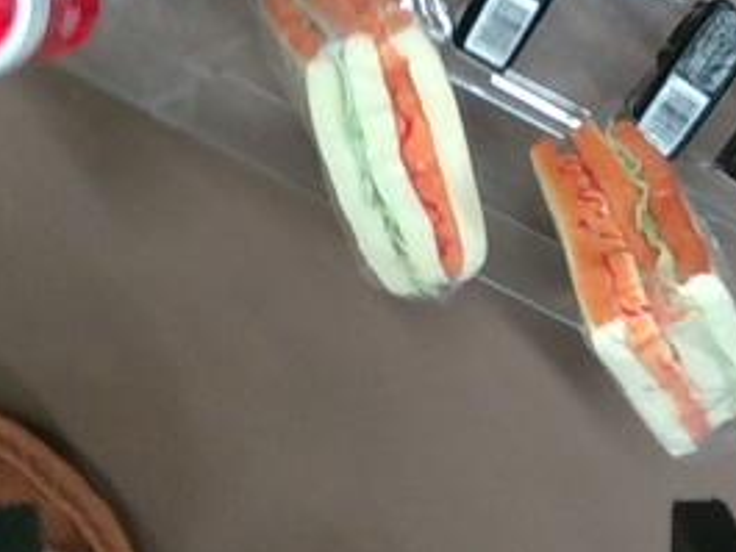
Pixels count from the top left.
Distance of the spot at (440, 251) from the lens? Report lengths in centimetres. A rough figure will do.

43 centimetres

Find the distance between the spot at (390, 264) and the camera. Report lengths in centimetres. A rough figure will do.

43 centimetres

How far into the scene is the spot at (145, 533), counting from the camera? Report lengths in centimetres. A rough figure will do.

67 centimetres

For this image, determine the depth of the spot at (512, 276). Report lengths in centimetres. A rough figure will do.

61 centimetres

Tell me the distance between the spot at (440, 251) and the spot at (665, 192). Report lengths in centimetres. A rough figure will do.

9 centimetres

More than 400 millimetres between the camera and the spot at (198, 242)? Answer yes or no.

yes

